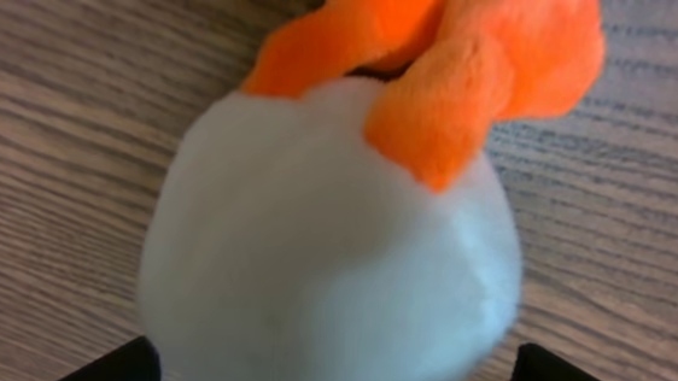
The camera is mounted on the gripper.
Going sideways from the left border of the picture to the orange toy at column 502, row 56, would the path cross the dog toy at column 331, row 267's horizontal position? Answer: yes
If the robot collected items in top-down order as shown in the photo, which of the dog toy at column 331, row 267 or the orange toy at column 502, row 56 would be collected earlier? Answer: the orange toy
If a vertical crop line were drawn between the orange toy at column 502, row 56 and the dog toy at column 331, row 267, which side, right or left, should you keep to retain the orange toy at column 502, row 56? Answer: right
